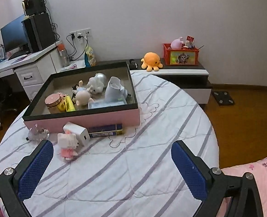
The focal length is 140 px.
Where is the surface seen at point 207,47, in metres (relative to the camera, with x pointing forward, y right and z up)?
(1.323, 0.857, 0.657)

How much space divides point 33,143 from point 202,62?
168.4 cm

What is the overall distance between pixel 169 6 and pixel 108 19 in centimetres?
62.5

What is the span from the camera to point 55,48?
3.974ft

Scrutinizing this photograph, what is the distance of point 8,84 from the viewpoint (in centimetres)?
134.6

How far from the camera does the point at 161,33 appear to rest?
1.276 metres

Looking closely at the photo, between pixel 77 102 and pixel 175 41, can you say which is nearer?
pixel 77 102

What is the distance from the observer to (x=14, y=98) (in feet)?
5.698

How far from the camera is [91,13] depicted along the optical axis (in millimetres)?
1138

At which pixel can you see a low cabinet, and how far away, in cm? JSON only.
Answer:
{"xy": [183, 73], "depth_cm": 114.5}

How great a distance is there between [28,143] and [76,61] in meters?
1.368

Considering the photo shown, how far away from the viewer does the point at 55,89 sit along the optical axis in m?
0.455

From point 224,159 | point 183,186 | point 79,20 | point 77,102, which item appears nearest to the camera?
point 183,186

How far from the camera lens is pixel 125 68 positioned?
1.528 ft

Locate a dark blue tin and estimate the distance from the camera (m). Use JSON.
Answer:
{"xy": [106, 129], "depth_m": 0.292}

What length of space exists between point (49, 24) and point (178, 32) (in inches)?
53.42

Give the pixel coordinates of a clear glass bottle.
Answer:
(38,134)

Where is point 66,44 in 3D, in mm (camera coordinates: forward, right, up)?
(1330, -731, 723)

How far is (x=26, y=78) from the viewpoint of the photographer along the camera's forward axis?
39.93 inches

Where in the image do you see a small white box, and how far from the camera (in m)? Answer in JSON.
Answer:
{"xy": [78, 131], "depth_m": 0.259}

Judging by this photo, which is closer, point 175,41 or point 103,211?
point 103,211
